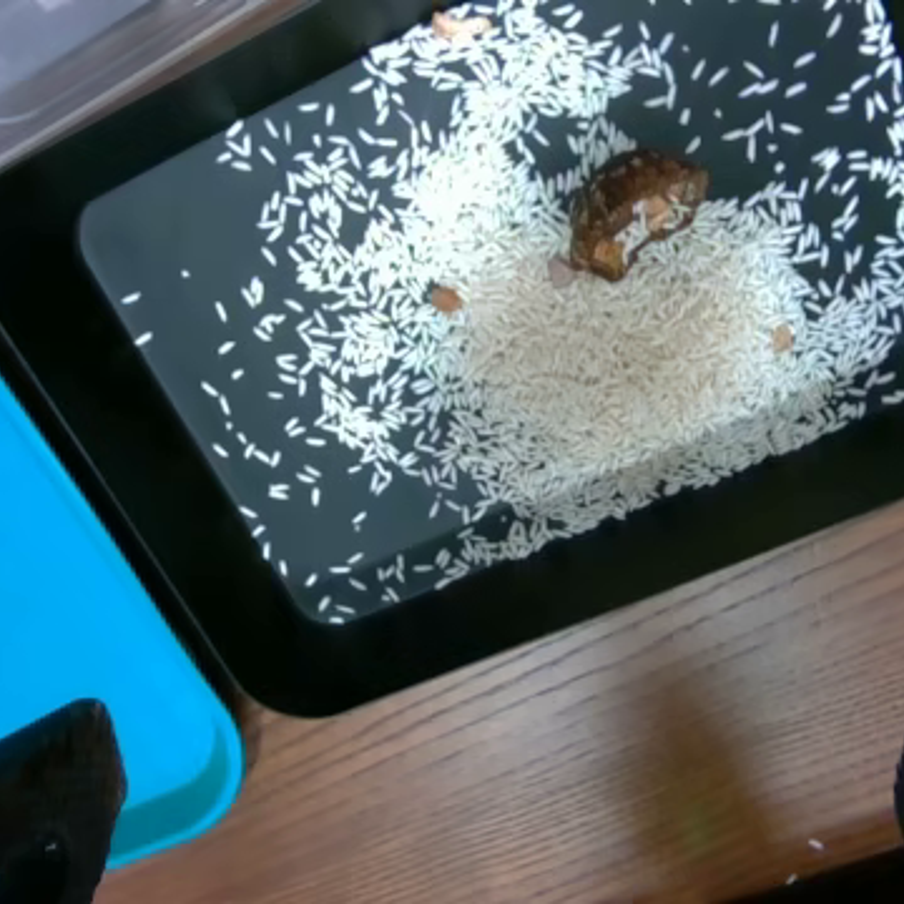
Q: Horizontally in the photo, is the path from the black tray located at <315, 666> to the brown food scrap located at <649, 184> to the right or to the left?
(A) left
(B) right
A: B
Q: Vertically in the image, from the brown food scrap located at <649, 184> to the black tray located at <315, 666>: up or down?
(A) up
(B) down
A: B
